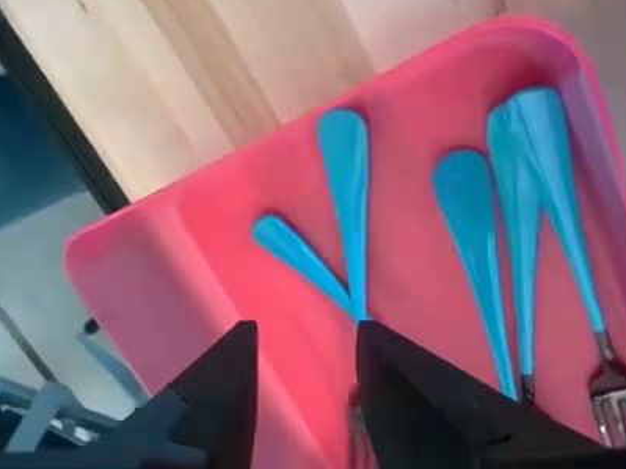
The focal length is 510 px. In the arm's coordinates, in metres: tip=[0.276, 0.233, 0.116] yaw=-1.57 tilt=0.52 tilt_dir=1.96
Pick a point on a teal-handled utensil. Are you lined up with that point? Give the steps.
Teal-handled utensil: pixel (463, 184)
Spot straight below the gripper: (437, 176)
Offset right in the image ≈ 0.009 m
Offset up in the image ≈ -0.001 m
Image right, in the arm's axes = (cos(yaw), sin(yaw)) = (cos(-1.57), sin(-1.57)) = (0.001, -1.000)
Image up, in the arm's axes = (-sin(yaw), cos(yaw)) = (1.000, 0.001)
Move = offset right × image right + offset up × image up = 0.009 × (0.001, -1.000) + (-0.001) × (1.000, 0.001) = (-0.001, -0.009) m
Target = tip + move = (0.276, 0.233) + (-0.001, -0.009) = (0.275, 0.224) m
Distance to move = √((-0.001)² + (-0.009)²) = 0.009 m
Lined up (within 0.02 m)? 0.009 < 0.02, so yes
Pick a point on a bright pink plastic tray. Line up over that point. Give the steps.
Bright pink plastic tray: pixel (173, 276)
Spot straight below the gripper: (437, 176)
Offset right in the image ≈ -0.116 m
Offset up in the image ≈ -0.068 m
Image right, in the arm's axes = (cos(yaw), sin(yaw)) = (cos(-1.57), sin(-1.57)) = (0.001, -1.000)
Image up, in the arm's axes = (-sin(yaw), cos(yaw)) = (1.000, 0.001)
Move = offset right × image right + offset up × image up = -0.116 × (0.001, -1.000) + (-0.068) × (1.000, 0.001) = (-0.068, 0.116) m
Target = tip + move = (0.276, 0.233) + (-0.068, 0.116) = (0.208, 0.349) m
Distance to move = √((-0.068)² + 0.116²) = 0.134 m
Lined up before moving (within 0.02 m)? 0.134 ≥ 0.02, so no
